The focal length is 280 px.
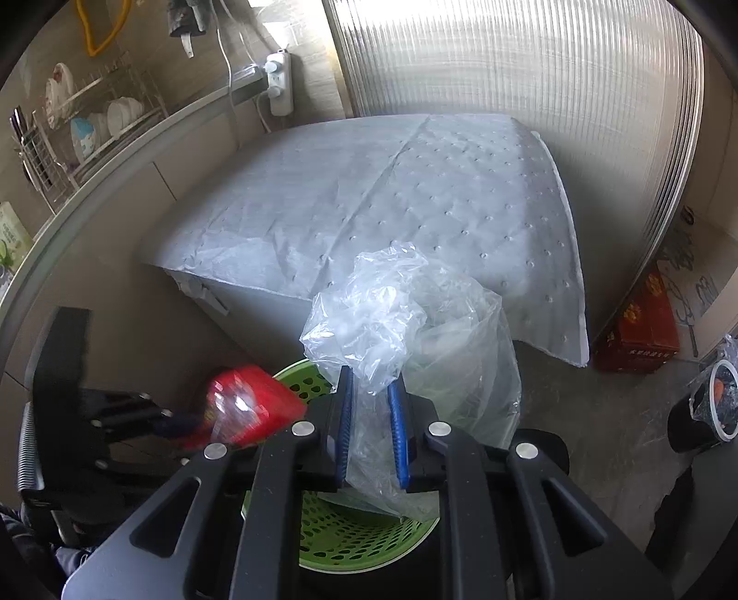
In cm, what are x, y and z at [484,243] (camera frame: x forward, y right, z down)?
(19.5, 8.6, -4.4)

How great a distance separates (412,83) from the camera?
16.92 inches

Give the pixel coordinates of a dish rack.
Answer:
[83,134]

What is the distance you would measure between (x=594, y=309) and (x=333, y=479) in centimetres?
90.7

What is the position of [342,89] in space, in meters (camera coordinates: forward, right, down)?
(0.440, -0.050, -0.417)

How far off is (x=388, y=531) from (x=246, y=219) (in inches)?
18.74

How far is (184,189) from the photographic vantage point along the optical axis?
43.2cm

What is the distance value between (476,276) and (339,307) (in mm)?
97

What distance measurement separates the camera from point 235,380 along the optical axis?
205mm

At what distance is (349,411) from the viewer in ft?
0.297

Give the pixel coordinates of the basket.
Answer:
[350,549]

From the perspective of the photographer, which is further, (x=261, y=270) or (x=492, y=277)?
(x=261, y=270)

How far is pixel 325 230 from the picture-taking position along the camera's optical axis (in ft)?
0.788

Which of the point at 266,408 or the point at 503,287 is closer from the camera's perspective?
the point at 503,287

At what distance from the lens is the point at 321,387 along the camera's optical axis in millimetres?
386

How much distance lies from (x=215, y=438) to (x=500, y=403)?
201 mm

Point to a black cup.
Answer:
(705,415)

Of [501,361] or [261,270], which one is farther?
[261,270]

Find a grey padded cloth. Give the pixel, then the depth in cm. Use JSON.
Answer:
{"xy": [415, 184], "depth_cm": 25.9}

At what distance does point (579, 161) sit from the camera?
1.302ft

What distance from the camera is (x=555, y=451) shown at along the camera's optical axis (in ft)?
0.918

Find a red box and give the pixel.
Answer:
(636, 333)
